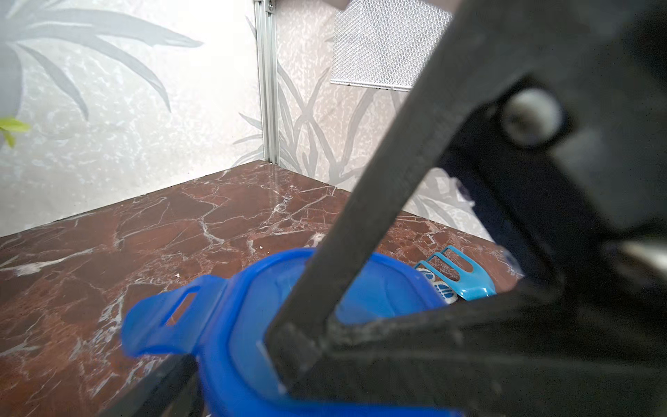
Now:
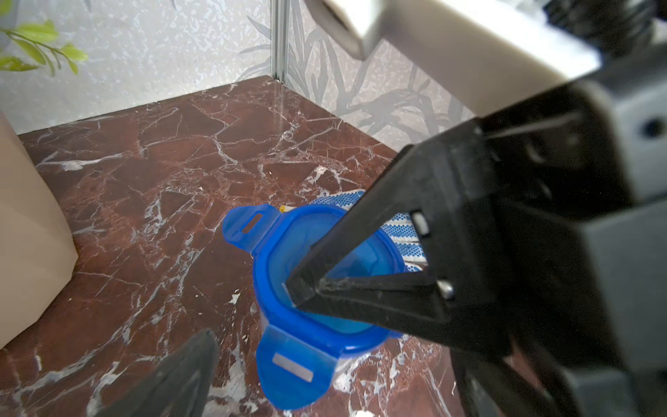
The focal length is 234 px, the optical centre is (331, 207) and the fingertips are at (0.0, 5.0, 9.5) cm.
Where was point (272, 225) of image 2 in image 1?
[219, 298]
